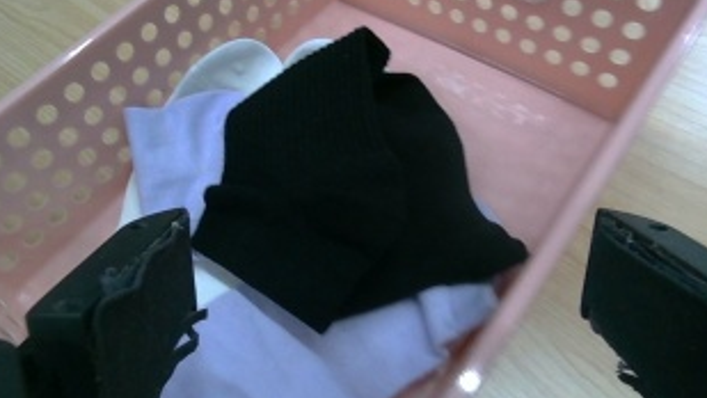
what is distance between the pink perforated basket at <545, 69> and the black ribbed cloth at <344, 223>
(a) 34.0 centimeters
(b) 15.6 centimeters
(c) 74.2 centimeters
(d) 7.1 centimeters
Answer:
(b) 15.6 centimeters
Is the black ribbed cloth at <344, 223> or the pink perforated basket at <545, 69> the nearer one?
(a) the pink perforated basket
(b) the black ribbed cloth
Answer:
(b) the black ribbed cloth
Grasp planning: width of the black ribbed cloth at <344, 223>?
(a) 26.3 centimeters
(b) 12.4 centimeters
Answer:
(b) 12.4 centimeters
